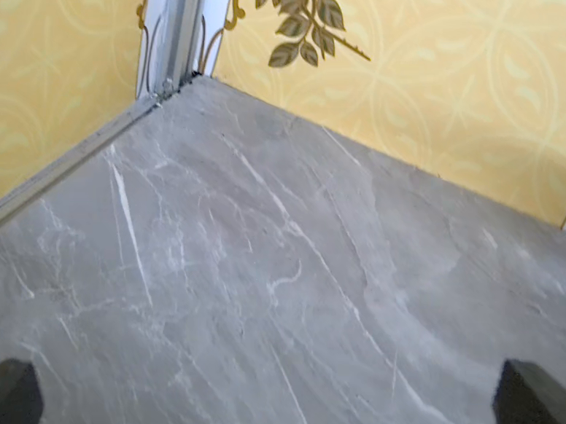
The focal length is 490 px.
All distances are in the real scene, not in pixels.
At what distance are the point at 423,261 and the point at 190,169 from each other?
0.695ft

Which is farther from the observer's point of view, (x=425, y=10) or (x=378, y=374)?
(x=425, y=10)

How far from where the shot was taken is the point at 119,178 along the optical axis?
39.8 cm

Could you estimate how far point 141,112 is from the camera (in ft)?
1.620

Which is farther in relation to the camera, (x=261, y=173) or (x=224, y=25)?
(x=224, y=25)

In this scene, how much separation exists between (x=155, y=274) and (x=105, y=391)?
81 millimetres

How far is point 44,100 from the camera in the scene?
1.290 feet

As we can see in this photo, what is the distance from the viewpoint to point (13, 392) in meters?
0.094

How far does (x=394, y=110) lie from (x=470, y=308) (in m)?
0.230

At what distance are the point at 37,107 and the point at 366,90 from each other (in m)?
0.343

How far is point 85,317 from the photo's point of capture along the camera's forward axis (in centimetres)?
30.2

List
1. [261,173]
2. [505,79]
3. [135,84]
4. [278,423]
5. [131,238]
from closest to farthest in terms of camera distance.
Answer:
[278,423] < [131,238] < [261,173] < [505,79] < [135,84]

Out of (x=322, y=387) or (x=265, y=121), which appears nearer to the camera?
(x=322, y=387)

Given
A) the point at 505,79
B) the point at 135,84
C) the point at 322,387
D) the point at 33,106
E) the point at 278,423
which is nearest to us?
the point at 278,423

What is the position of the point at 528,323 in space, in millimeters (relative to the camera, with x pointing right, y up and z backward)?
(189, -75, -410)

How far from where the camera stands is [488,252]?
18.27 inches

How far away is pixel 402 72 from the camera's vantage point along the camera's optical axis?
524 mm

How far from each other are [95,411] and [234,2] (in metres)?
0.419

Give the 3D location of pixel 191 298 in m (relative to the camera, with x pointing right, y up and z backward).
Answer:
(-0.061, -0.050, -0.335)

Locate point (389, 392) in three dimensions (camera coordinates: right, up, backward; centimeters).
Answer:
(6.4, -9.9, -32.8)

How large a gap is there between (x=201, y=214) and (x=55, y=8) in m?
0.192

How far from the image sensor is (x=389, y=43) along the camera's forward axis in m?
0.511

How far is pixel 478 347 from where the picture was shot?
0.376 metres
